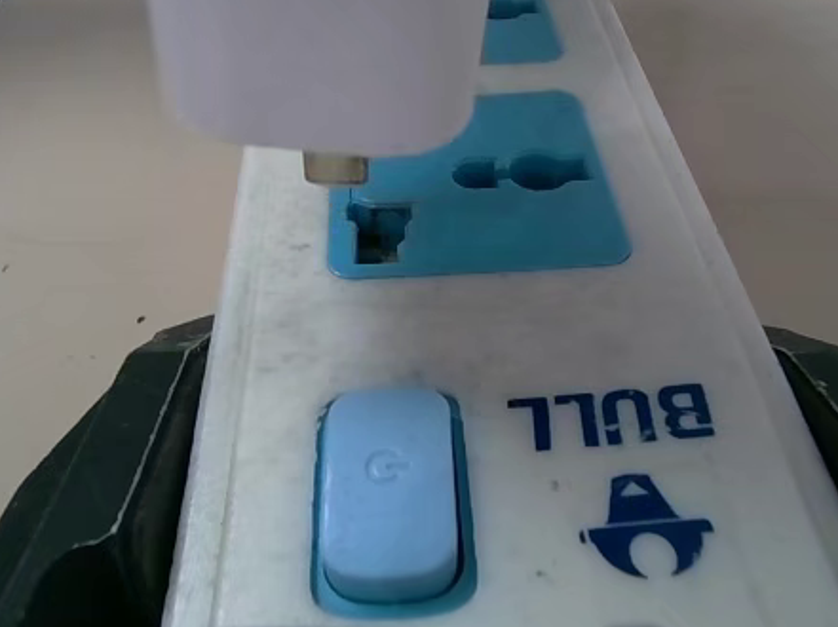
Give me the depth of the blue switch. I need it in millimetres. No need to be exact.
Answer:
63 millimetres.
Quick check: width of the blue switch (millimetres)? No need to be exact.
Answer:
11 millimetres.
How long is the blue switch in reality (millimetres)? No need to be exact.
Answer:
18 millimetres.
